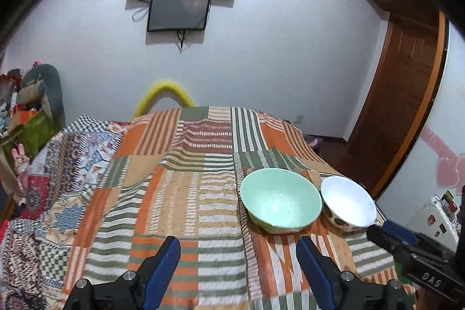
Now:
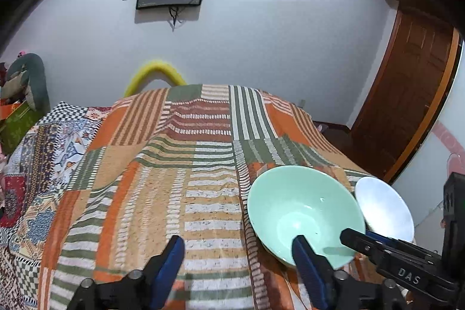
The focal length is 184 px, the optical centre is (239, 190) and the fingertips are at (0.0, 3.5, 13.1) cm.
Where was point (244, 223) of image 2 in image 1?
[239, 206]
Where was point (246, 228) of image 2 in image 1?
[240, 208]
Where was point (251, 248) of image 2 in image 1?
[243, 220]
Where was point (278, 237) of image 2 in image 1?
[262, 214]
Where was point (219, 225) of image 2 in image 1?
[223, 207]
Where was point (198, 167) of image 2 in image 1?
[207, 171]
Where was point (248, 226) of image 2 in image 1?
[241, 206]
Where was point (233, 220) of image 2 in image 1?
[232, 204]
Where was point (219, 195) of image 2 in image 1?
[222, 188]
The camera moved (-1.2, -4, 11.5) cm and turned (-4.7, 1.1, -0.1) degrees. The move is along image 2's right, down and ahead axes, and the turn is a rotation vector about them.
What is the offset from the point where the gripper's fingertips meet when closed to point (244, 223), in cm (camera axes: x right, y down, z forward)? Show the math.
In image 1: (239, 206)
Lens distortion: small
Without the rotation = (239, 206) rotated by (4.7, -1.1, 0.1) degrees = (235, 191)
Disparity in y = 191 - 223 = -32 px
Pixels from centre = 191 - 190 = 1 px
Depth = (focal length * move down - pixels from centre * move ahead) / disparity = (184 * (-4) - 1 * 11.5) / (-32) = (-736 - 11.5) / (-32) = -747.5 / (-32) = 23.4 cm
Right of the camera = (x - centre x) * depth / focal length = (244 - 239) * 23.4 / 184 = 0.6 cm
Down from the camera = (y - centre y) * depth / focal length = (223 - 190) * 23.4 / 184 = 4.2 cm
From the fingertips = (right, down, depth) - fingertips = (0.6, 4.2, 23.4) - (0.0, 3.5, 13.1) = (0.6, 0.7, 10.3) cm
Between the fingers? no
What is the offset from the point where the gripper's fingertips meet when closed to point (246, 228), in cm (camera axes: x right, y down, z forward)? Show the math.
In image 1: (240, 208)
Lens distortion: small
Without the rotation = (240, 208) rotated by (4.7, -1.1, 0.1) degrees = (236, 193)
Disparity in y = 193 - 228 = -35 px
Pixels from centre = 193 - 190 = 3 px
Depth = (focal length * move down - pixels from centre * move ahead) / disparity = (184 * (-4) - 3 * 11.5) / (-35) = (-736 - 34.5) / (-35) = -770.5 / (-35) = 22.0 cm
Right of the camera ≈ 0.8 cm
Down from the camera ≈ 4.7 cm
From the fingertips = (right, down, depth) - fingertips = (0.8, 4.7, 22.0) - (0.0, 3.5, 13.1) = (0.8, 1.2, 8.9) cm
Between the fingers? no
